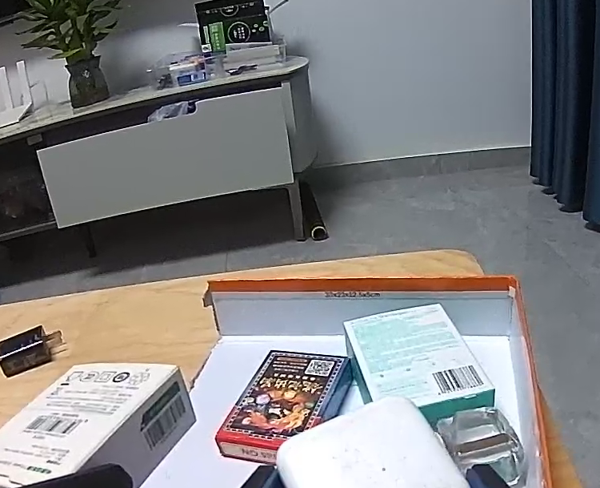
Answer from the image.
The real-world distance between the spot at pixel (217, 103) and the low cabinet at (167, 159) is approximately 17 centimetres.
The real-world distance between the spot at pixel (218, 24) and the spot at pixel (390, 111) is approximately 58 centimetres.
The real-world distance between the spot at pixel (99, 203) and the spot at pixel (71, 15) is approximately 50 centimetres.
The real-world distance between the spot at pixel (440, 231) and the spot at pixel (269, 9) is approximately 80 centimetres.
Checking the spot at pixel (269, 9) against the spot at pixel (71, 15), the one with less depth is the spot at pixel (71, 15).
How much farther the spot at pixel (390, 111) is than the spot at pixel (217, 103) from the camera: 47 centimetres.
